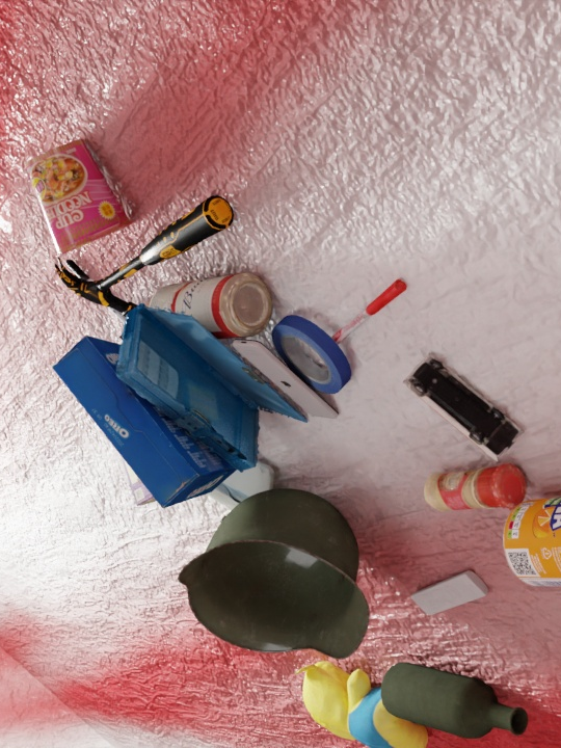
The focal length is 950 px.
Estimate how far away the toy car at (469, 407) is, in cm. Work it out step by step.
Edges: (417, 366), (512, 445)
True size across the view ≈ 11.3 cm
Apparent size = √((512 - 417)² + (445 - 366)²) = 124 px
Distance = focal length × true size / apparent size = 950 × 11.3 / 124 = 86.6 cm
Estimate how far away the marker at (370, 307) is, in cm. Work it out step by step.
Edges: (333, 339), (405, 281)
True size across the view ≈ 8.8 cm
Apparent size = √((405 - 333)² + (339 - 281)²) = 92 px
Distance = focal length × true size / apparent size = 950 × 8.8 / 92 = 90.9 cm
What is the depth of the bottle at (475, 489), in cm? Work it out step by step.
Edges: (423, 488), (526, 484)
True size across the view ≈ 10.0 cm
Apparent size = √((526 - 423)² + (488 - 484)²) = 103 px
Distance = focal length × true size / apparent size = 950 × 10.0 / 103 = 92.2 cm
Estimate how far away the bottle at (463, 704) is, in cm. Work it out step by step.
Edges: (380, 685), (527, 722)
True size across the view ≈ 18.8 cm
Apparent size = √((527 - 380)² + (722 - 685)²) = 152 px
Distance = focal length × true size / apparent size = 950 × 18.8 / 152 = 117.5 cm
